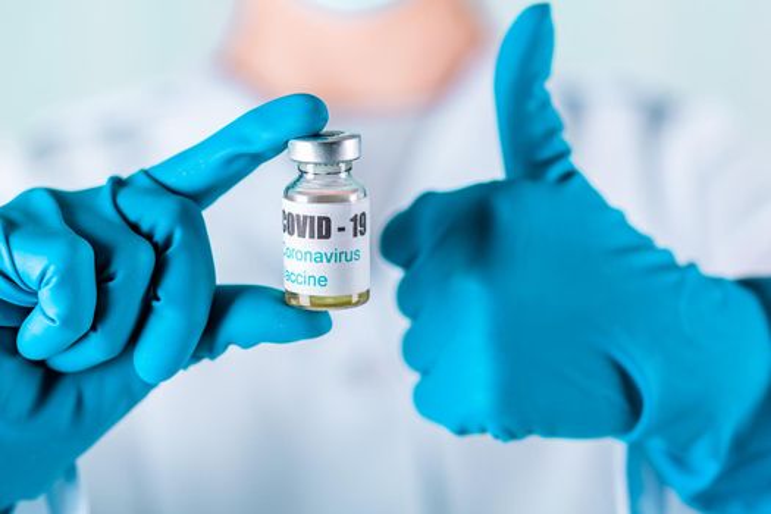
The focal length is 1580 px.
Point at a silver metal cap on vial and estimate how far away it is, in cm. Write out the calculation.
Pixel: (326, 147)
Endpoints: (290, 151), (360, 144)
Apparent size = √((360 − 290)² + (151 − 144)²) = 70 px
Real size ≈ 2.0 cm
Distance from the camera = focal length × real size ÷ apparent size = 1580 × 2.0 ÷ 70 = 45.1 cm
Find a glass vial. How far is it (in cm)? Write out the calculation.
Pixel: (326, 225)
Endpoints: (325, 132), (326, 309)
Apparent size = √((326 − 325)² + (309 − 132)²) = 177 px
Real size ≈ 5.0 cm
Distance from the camera = focal length × real size ÷ apparent size = 1580 × 5.0 ÷ 177 = 44.6 cm
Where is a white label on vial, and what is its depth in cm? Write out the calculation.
Pixel: (326, 247)
Endpoints: (325, 203), (328, 295)
Apparent size = √((328 − 325)² + (295 − 203)²) = 92 px
Real size ≈ 2.6 cm
Distance from the camera = focal length × real size ÷ apparent size = 1580 × 2.6 ÷ 92 = 44.7 cm
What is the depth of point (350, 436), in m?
0.610
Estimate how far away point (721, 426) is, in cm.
51.3
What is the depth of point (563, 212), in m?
0.505
